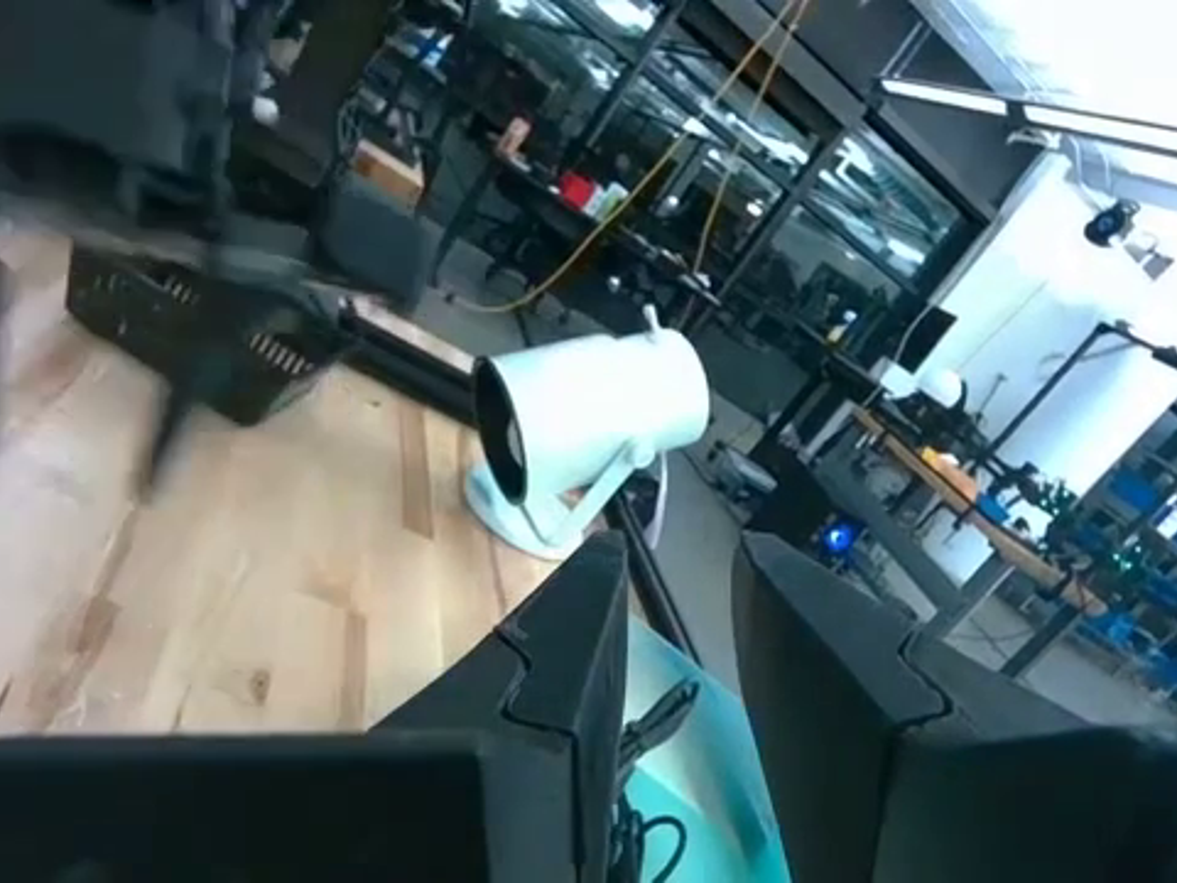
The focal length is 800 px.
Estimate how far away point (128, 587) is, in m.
0.337
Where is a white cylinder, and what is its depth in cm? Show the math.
Pixel: (587, 393)
Opposite edges: (480, 435), (704, 380)
Size in pixels = √((704 - 480)² + (435 - 380)²) = 231 px
True size ≈ 17.1 cm
Distance = focal length · true size / size in pixels = 800 · 17.1 / 231 = 59.2 cm
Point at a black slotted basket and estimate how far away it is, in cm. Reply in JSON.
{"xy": [136, 298], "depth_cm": 46.2}
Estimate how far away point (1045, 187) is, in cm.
431.9
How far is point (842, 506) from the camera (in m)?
3.369
